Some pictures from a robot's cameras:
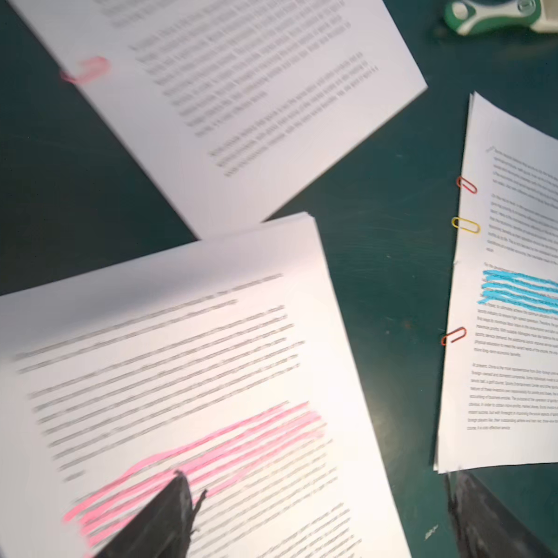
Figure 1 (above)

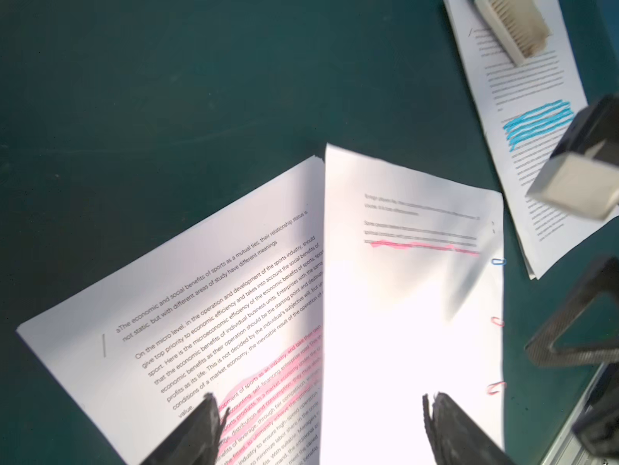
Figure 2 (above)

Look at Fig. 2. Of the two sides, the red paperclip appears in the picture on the right.
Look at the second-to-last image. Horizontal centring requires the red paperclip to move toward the right.
